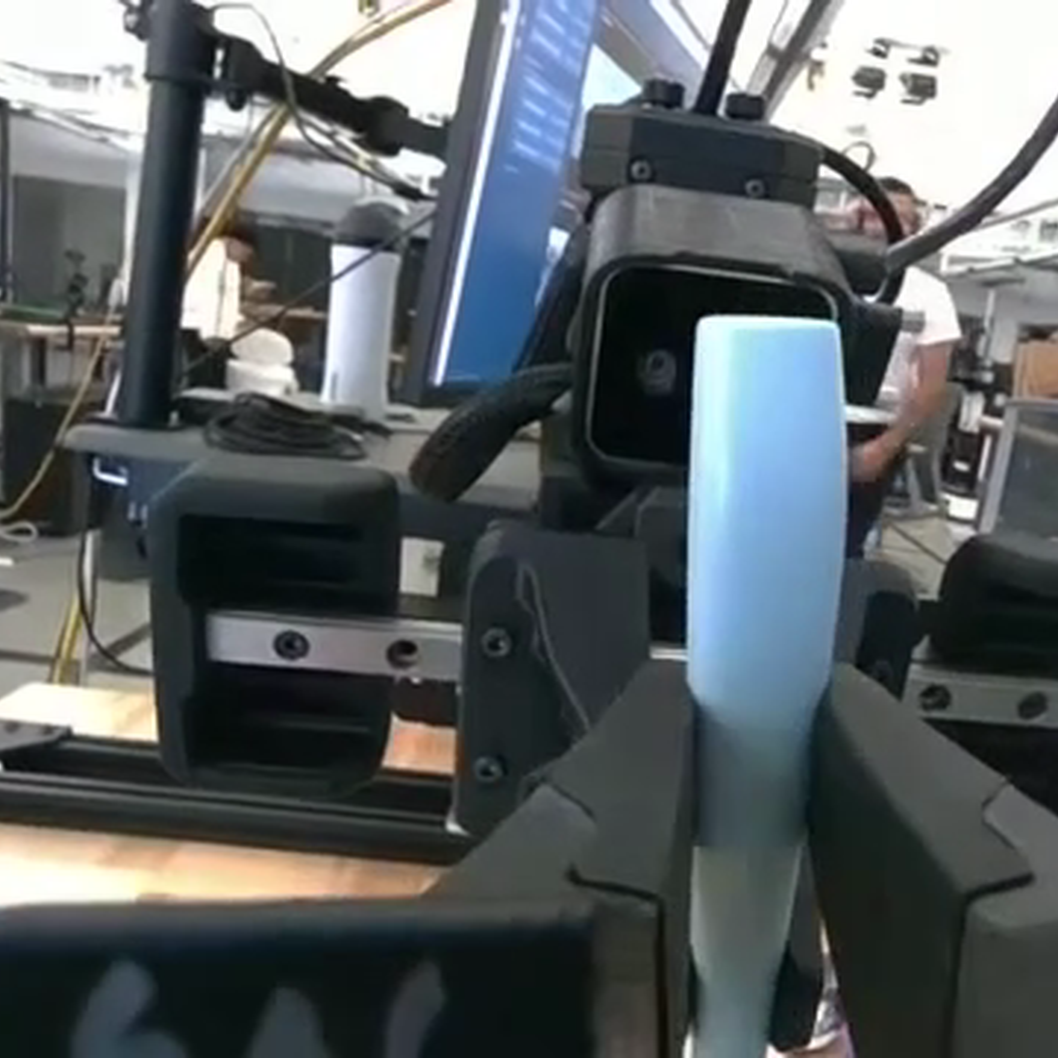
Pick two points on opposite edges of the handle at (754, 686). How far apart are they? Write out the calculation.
Physical size ≈ 1.3 cm
Edge pixels: (688, 685), (823, 688)
Size in the image = sqrt((823 - 688)^2 + (688 - 685)^2) = 135 px
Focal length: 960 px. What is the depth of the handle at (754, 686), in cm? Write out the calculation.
Depth = focal length * physical size / size in the image = 960 * 1.3 / 135 = 9.2 cm
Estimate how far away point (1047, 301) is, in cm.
458.5
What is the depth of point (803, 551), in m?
0.09
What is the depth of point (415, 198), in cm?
100.4
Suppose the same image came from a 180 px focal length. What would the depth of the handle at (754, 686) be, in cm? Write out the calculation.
Depth = focal length * physical size / size in the image = 180 * 1.3 / 135 = 1.7 cm
